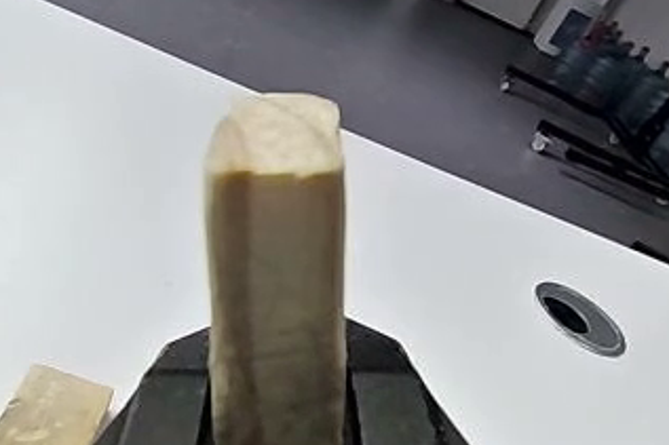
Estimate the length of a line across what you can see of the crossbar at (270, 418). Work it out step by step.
Actual size ≈ 1.3 cm
Endpoints: (212, 418), (342, 418)
Apparent size = 342 - 212 = 130 px
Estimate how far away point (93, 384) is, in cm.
19.1
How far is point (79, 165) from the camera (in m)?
0.291
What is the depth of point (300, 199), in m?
0.057
